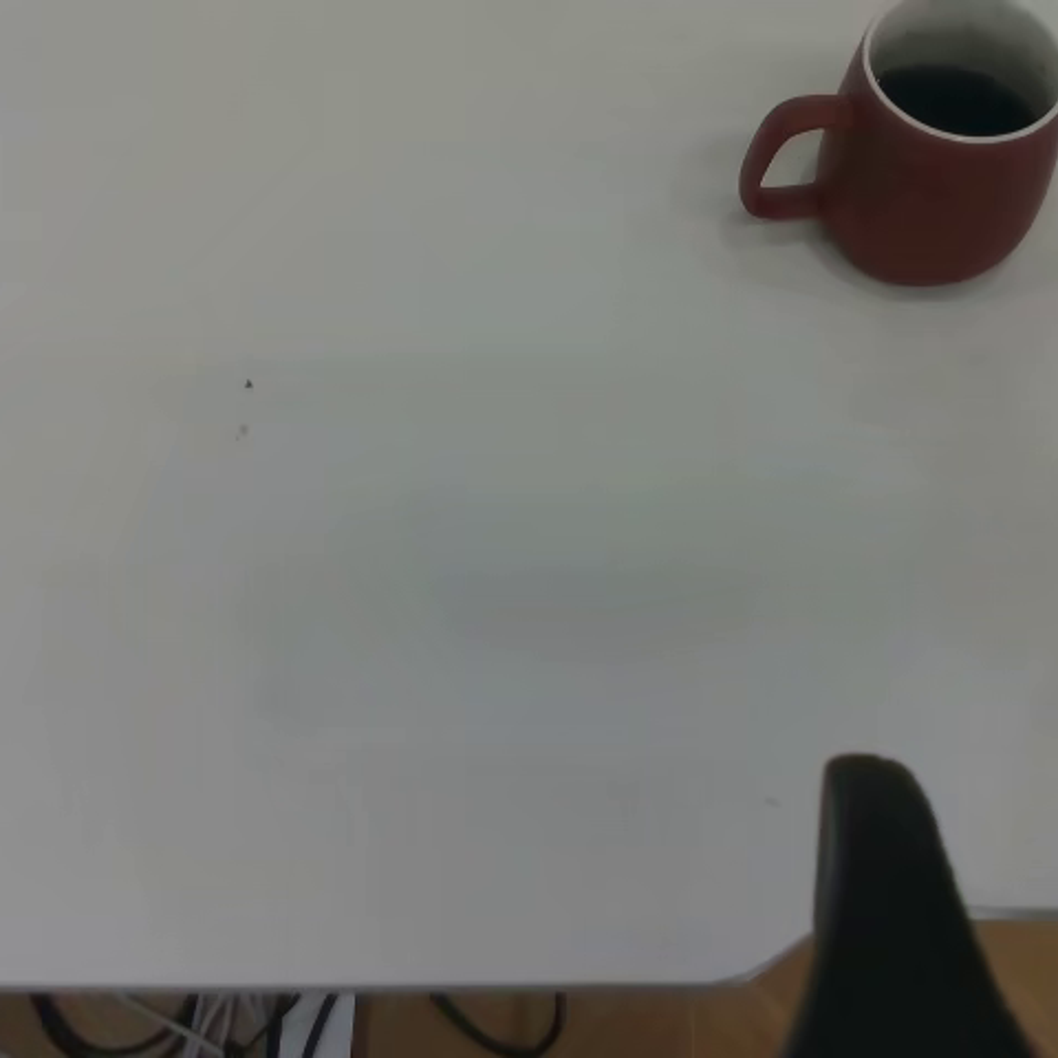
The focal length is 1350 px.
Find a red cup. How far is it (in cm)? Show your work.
Pixel: (935, 155)
Opposite edges: (840, 85), (1045, 193)
Size in pixels = sqrt((1045 - 840)**2 + (193 - 85)**2) = 232 px
Physical size ~ 9.1 cm
Distance from the camera = focal length * physical size / size in pixels = 1350 * 9.1 / 232 = 53.0 cm
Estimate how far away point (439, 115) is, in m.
0.620
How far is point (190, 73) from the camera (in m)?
0.632
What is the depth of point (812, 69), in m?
0.630
